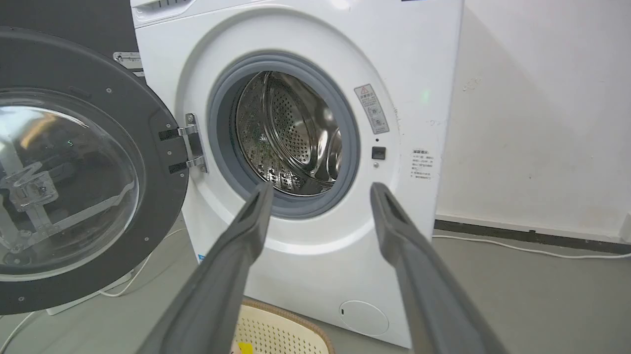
pixel (523, 303) camera range (centimeters): 64.9
pixel (156, 222)-pixel (505, 183) closer to camera: pixel (156, 222)
measured depth of pixel (346, 297) (centimeters): 54.9
depth at pixel (102, 156) (centimeters): 38.5
est. distance pixel (209, 185) to pixel (173, 138) (centimeters): 14.4
measured depth of pixel (173, 138) (centimeters): 50.7
distance camera to pixel (209, 185) (centimeters): 59.9
